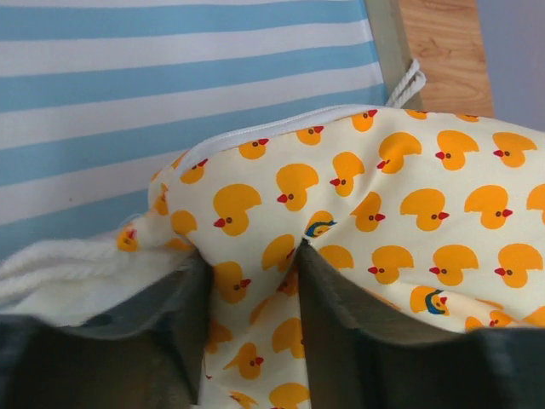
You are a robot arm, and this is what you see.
Could you check which is nearer to the camera, the point at (104,89) or the point at (282,227)? Tell me briefly.
Answer:
The point at (282,227) is nearer the lens.
The point at (218,161) or the point at (109,41), which one's closer? Tell me briefly.
Answer:
The point at (218,161) is the nearer one.
Compared with the point at (2,296), is the point at (82,55) closer to the camera?
Answer:
No.
Distance, the point at (282,227) to the point at (218,161)? (Unit: centimeters) Tell me briefly.
Answer:
Estimated: 3.1 centimetres.
